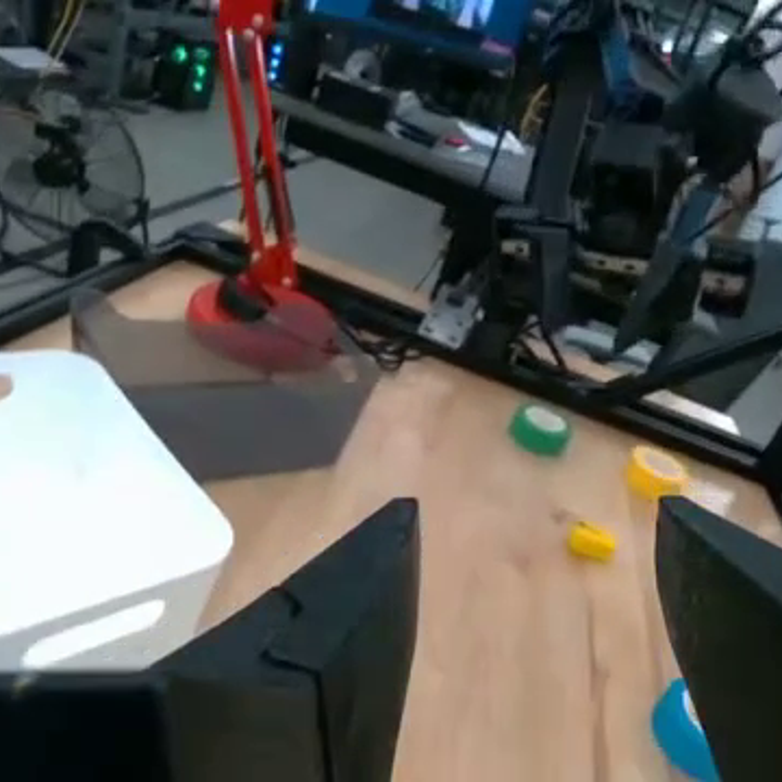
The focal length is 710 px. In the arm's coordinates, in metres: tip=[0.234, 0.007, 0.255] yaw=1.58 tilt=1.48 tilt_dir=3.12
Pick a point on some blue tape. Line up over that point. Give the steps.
Blue tape: at (683, 741)
Spot straight below the gripper: below the image
Error right in the image ≈ 0.214 m
Error up in the image ≈ 0.202 m
Image right, in the arm's axes = (cos(yaw), sin(yaw)) = (cos(1.58), sin(1.58)) = (-0.009, 1.000)
Image up, in the arm's axes = (-sin(yaw), cos(yaw)) = (-1.000, -0.009)
Move = error right × image right + error up × image up = 0.214 × (-0.009, 1.000) + 0.202 × (-1.000, -0.009) = (-0.204, 0.212) m
New position = tip + move = (0.234, 0.007) + (-0.204, 0.212) = (0.030, 0.219) m
Distance to move = √((-0.204)² + 0.212²) = 0.294 m
Lined up to begin with (within 0.02 m)? 0.294 ≥ 0.02, so no
